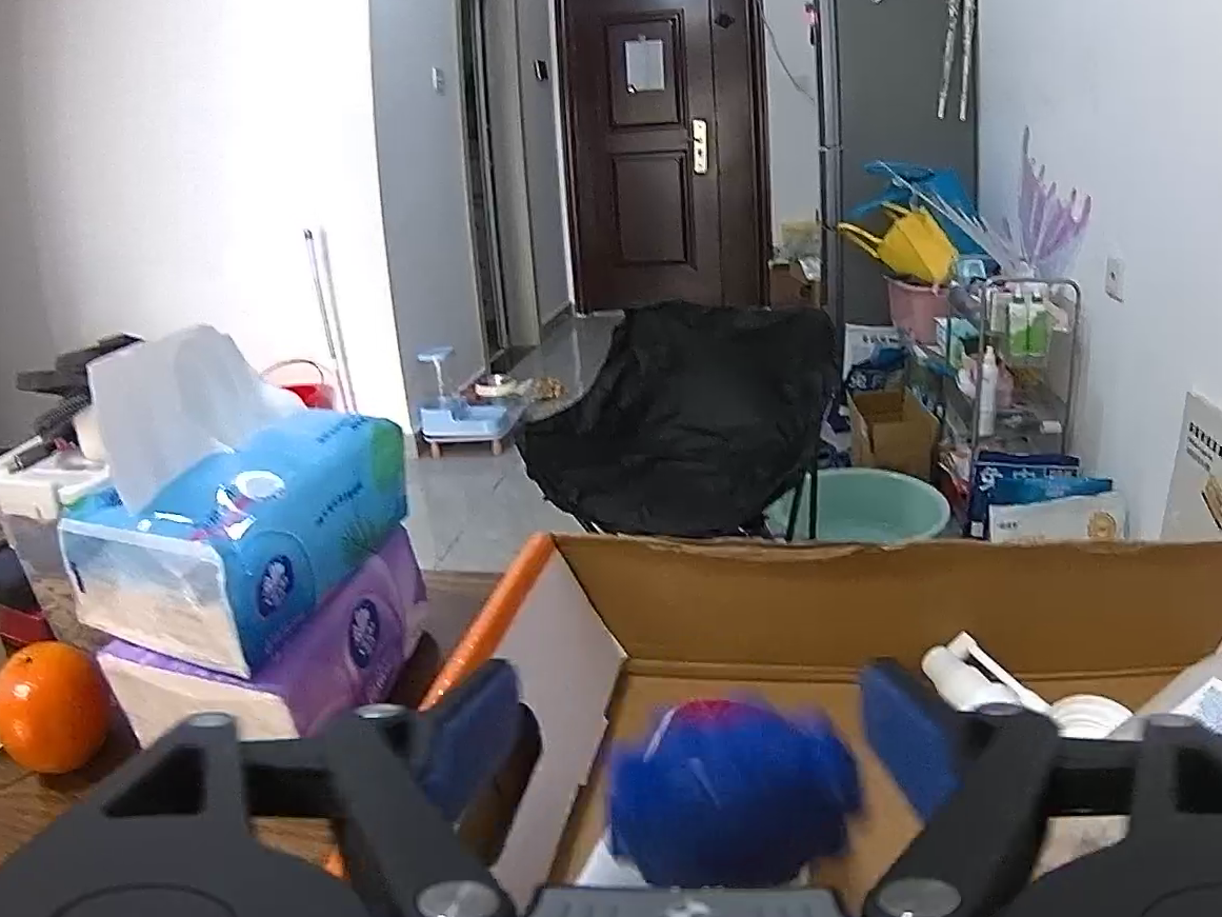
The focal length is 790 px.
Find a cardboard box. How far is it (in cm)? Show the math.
Pixel: (892, 425)
Edge pixels: (853, 433), (936, 433)
Size in pixels = 936 - 853 = 83 px
Physical size ~ 22.6 cm
Distance from the camera = focal length * physical size / size in pixels = 790 * 22.6 / 83 = 215.1 cm
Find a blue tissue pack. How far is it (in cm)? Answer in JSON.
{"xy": [207, 577], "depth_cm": 22.7}
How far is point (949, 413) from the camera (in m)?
2.001
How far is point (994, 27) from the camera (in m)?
2.112
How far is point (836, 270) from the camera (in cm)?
275.2
